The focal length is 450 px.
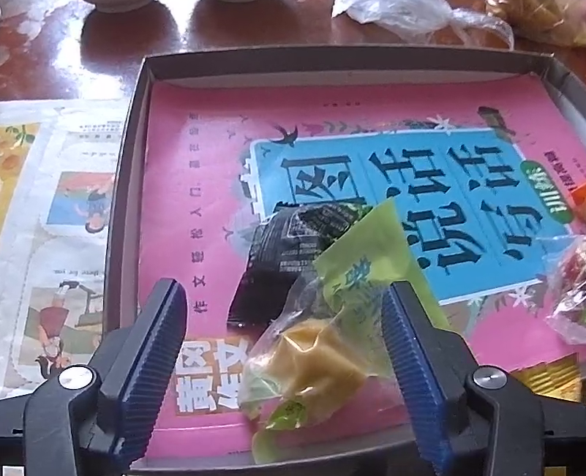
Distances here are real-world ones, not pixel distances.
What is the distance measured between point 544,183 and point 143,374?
25.0 centimetres

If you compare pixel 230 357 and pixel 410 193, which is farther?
pixel 410 193

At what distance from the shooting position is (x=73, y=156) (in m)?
0.25

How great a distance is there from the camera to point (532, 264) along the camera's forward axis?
8.18 inches

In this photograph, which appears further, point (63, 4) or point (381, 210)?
point (63, 4)

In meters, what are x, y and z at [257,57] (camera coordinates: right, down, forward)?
(-0.022, -0.111, 0.263)

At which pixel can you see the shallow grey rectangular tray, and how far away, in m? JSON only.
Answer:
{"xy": [510, 61], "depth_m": 0.292}

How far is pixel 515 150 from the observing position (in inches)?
10.31

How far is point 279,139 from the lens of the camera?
0.25m

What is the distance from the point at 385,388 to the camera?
0.16 metres

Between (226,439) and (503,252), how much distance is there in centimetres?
15.6

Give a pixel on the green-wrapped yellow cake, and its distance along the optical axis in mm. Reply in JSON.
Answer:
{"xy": [320, 354], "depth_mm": 139}

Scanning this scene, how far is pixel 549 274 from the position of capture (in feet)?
0.65

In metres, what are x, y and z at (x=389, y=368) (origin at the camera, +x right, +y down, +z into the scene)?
(0.035, 0.049, 0.161)

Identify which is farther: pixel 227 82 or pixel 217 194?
pixel 227 82

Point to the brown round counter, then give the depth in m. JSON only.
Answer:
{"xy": [268, 17], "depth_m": 0.380}

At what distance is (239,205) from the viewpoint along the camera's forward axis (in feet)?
0.72

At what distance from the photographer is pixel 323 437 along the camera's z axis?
149 millimetres

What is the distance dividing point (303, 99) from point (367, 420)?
196 mm

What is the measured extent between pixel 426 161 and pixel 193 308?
152mm
